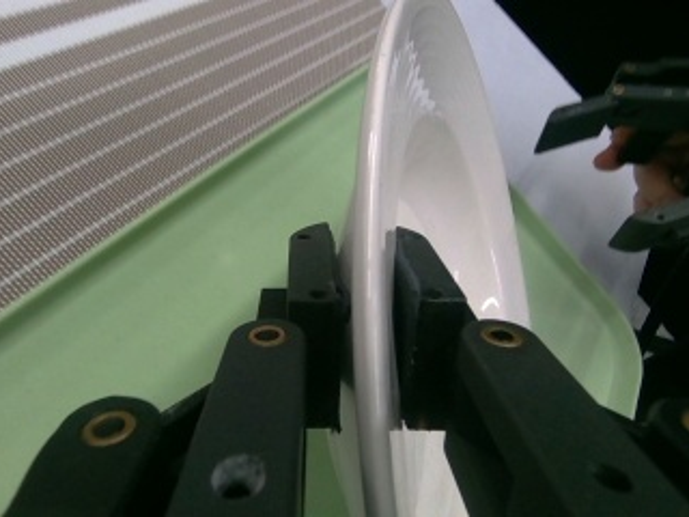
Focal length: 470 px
which nearer the plate near (436,162) or the surface at (664,199): plate near (436,162)
the mat near (67,141) distance to camera (metres): 0.187
depth reading for the tray near (117,356) (metres): 0.165
the surface at (289,225) camera distance (metres): 0.229
closest to lens, the surface at (354,365) or the surface at (265,169): surface at (354,365)
range to the surface at (672,173) (metres): 0.293
proximity winner the surface at (145,272) vs the surface at (541,63): surface at (145,272)
the mat near (67,141) to the plate near (436,162) straight line (metres): 0.155
